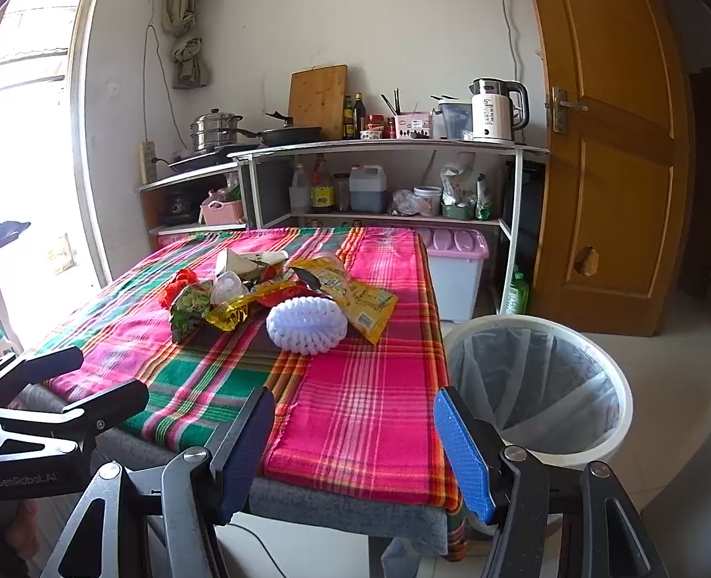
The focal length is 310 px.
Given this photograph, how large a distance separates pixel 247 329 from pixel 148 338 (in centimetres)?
13.1

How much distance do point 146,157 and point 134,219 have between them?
0.330 meters

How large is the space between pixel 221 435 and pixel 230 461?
13 mm

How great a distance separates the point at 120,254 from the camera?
4.138 feet

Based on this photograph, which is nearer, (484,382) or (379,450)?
(379,450)

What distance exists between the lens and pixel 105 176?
107.3cm

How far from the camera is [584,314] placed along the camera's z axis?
3.533 feet

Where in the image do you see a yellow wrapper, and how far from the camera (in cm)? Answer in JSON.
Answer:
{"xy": [358, 298], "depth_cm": 32.5}

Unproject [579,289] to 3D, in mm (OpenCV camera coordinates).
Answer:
(930, -18, 1048)

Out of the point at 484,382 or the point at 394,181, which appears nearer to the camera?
the point at 484,382

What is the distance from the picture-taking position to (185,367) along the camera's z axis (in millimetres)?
257

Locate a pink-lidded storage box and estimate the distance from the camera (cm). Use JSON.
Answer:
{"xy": [455, 269], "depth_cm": 112.7}

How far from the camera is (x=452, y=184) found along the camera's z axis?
120.6cm

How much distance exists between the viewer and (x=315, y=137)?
4.161ft

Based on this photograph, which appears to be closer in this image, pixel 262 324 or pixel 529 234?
pixel 262 324

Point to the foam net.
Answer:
[306, 324]

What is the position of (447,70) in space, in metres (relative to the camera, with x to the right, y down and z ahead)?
(0.438, -1.058, 1.175)

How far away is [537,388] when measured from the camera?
38.7 centimetres

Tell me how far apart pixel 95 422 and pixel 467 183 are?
1378 mm

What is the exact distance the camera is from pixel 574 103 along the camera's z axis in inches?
29.87

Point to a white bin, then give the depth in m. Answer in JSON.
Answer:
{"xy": [539, 384], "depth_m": 0.384}
